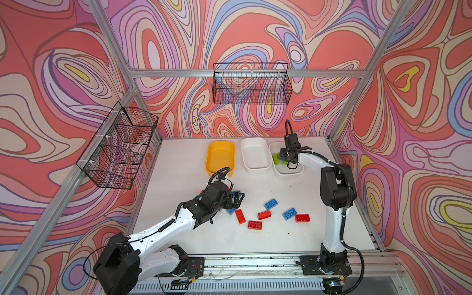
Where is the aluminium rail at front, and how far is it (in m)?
(242, 273), 0.736 m
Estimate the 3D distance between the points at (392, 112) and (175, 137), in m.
1.23
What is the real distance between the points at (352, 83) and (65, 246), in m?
1.43
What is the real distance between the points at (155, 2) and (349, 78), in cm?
99.5
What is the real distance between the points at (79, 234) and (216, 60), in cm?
92.7
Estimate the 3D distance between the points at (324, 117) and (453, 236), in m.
0.80
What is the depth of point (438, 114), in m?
0.60
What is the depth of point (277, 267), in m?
0.76
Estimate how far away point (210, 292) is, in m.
0.69
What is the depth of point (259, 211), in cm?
90.6
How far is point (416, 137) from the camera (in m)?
0.68
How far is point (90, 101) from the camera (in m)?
0.70
